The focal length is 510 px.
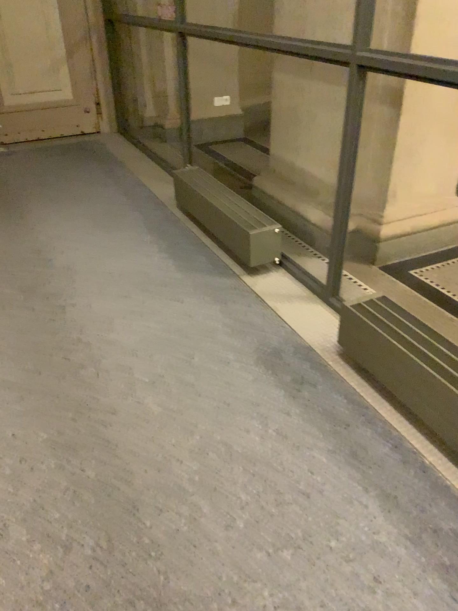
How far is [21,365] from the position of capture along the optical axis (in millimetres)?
2193

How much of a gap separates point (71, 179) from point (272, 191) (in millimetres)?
1880

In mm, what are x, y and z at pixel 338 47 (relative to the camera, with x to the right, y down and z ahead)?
(462, -1048, 2109)

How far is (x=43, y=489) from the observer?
1.65 m

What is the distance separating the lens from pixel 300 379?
2096 mm

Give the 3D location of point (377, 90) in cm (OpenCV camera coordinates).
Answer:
(77, -108, 262)

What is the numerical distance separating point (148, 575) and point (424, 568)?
30.4 inches

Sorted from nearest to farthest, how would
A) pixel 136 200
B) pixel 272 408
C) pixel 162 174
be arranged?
1. pixel 272 408
2. pixel 136 200
3. pixel 162 174

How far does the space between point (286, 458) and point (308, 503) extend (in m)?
0.19

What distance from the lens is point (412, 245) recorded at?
3076 mm

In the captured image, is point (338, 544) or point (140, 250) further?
point (140, 250)

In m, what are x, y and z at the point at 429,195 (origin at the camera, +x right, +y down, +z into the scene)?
(1.23, -0.63, 3.08)

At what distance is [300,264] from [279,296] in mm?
404

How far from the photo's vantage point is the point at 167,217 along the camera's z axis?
3.62 metres

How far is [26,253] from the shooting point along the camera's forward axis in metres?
3.15

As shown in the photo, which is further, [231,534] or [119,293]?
[119,293]

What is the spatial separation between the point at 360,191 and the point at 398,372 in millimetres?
1451

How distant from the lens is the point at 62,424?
189cm

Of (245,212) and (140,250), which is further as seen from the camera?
(140,250)

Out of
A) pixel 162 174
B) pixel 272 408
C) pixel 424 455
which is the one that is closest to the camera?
pixel 424 455

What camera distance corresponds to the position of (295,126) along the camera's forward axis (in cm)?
312

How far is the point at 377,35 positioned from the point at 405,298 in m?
1.35

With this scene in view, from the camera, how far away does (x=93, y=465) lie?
1.73 metres
